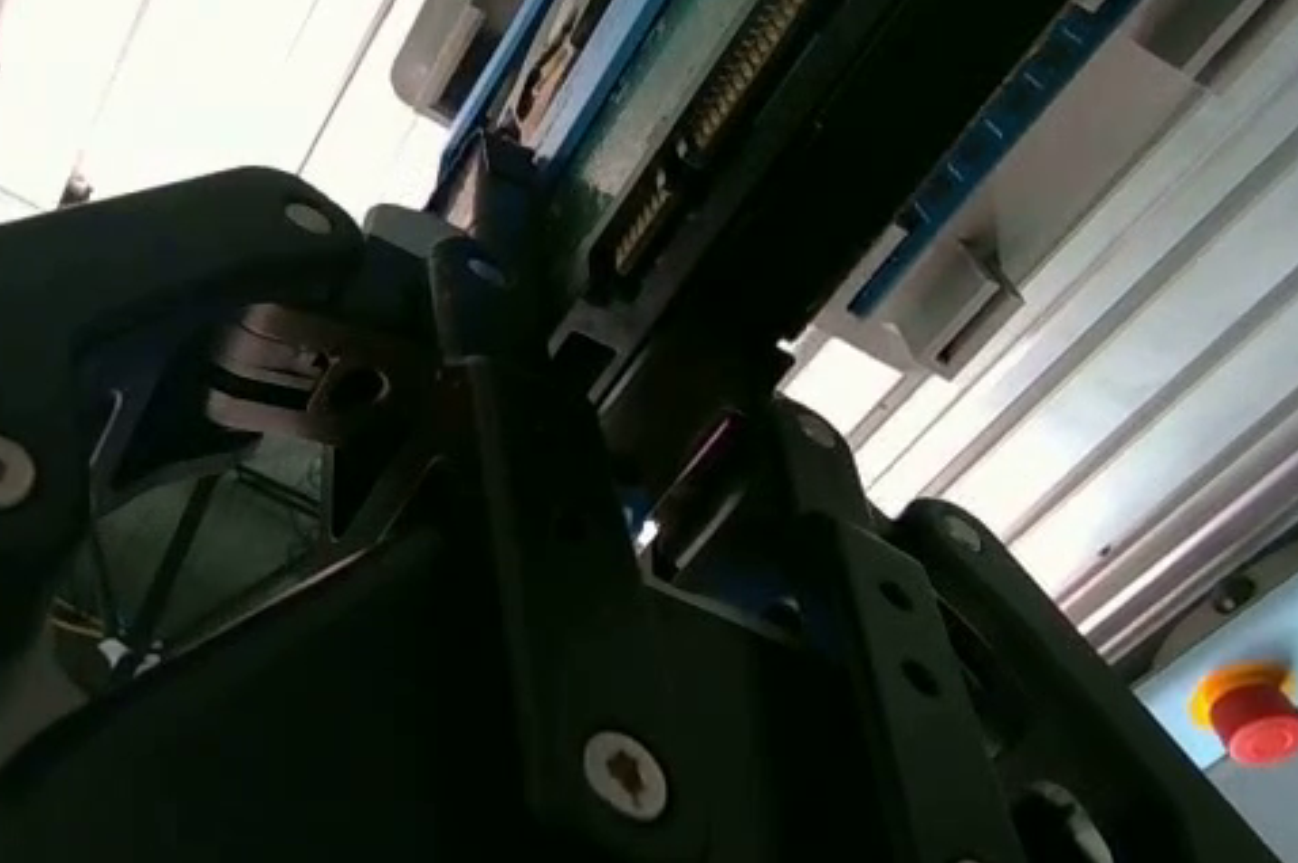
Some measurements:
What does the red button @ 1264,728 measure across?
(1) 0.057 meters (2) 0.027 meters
(2) 0.027 meters
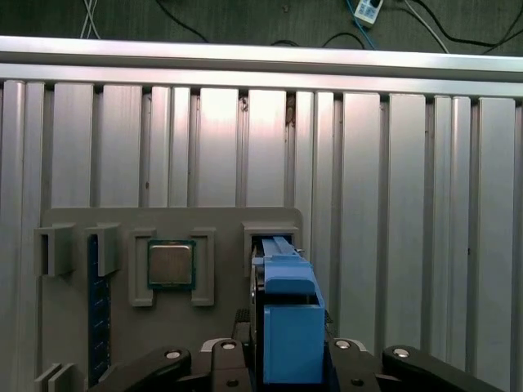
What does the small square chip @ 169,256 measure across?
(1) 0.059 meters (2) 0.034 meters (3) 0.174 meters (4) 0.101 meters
(2) 0.034 meters
